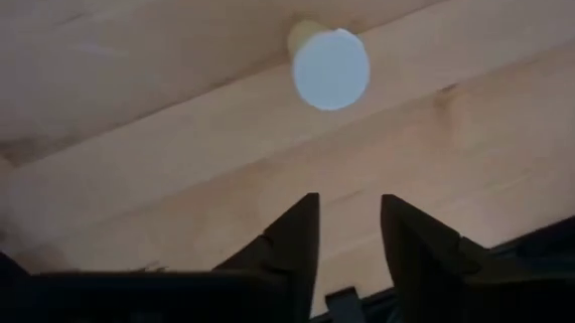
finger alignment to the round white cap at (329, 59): left by 0.3 in and up by 1.9 in
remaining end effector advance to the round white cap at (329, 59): 1.1 in
